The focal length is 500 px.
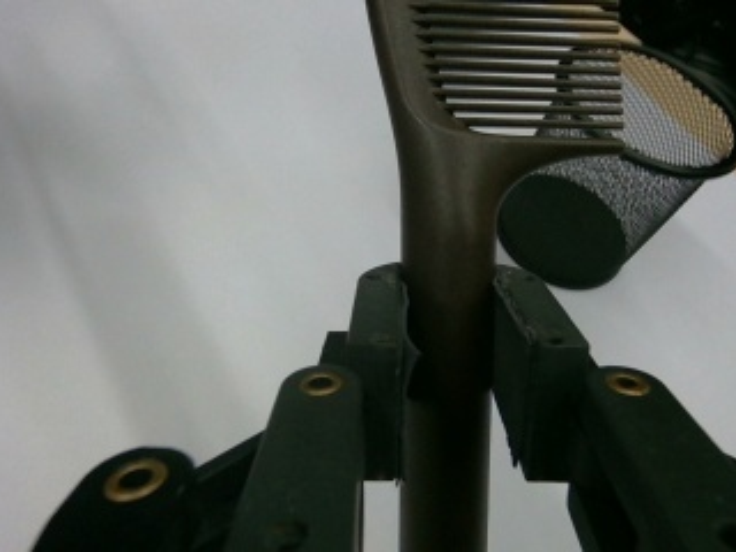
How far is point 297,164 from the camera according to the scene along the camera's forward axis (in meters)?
0.29

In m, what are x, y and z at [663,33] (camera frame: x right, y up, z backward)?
(0.993, 0.816, -1.598)

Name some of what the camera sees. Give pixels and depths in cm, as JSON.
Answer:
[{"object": "comb", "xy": [458, 173], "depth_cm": 7.6}, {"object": "cup", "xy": [619, 182], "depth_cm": 20.7}]

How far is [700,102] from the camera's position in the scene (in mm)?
228

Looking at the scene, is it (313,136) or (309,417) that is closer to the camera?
(309,417)

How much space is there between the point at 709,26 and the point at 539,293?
6.836ft

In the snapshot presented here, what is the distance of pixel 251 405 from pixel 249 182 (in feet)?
0.41

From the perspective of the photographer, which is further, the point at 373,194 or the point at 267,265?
the point at 373,194

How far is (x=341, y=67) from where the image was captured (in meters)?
0.35

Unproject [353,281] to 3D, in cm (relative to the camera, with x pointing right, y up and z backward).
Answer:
(-0.7, -0.3, -25.8)

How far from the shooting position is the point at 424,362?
0.09 m

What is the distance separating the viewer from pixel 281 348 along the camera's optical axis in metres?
0.23

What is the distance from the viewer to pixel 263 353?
0.23m

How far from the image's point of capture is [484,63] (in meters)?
0.08

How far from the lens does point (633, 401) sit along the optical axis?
6.2 cm

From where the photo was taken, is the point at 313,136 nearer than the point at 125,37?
Yes

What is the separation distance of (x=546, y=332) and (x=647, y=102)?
8.96 inches

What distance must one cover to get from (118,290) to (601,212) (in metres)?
0.23
